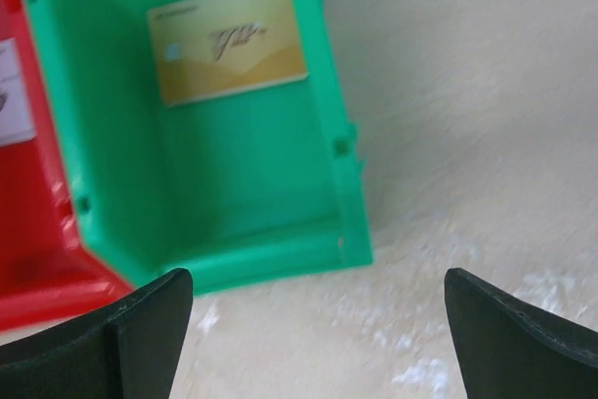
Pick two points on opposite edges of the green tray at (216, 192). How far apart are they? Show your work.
True size ≈ 11.8 cm
Edge pixels: (62, 150), (342, 101)
Size in pixels = sqrt((342 - 62)^2 + (150 - 101)^2) = 284 px
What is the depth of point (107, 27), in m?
0.21
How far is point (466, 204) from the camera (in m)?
0.24
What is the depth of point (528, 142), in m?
0.23
